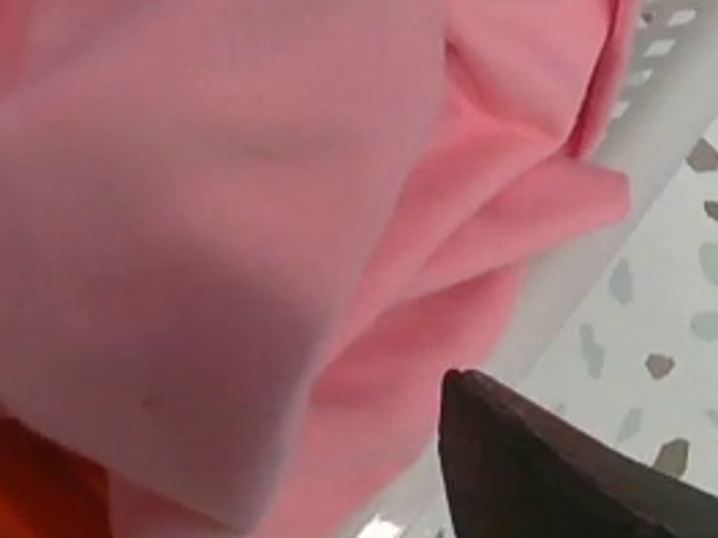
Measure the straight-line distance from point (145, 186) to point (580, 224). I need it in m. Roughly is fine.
Roughly 0.11 m.
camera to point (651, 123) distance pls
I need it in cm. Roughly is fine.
Roughly 26 cm.
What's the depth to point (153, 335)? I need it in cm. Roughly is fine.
Roughly 15 cm.
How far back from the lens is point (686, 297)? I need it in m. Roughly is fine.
Roughly 0.39 m.
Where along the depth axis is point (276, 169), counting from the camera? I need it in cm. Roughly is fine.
Roughly 15 cm.
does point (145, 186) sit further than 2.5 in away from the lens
Yes.
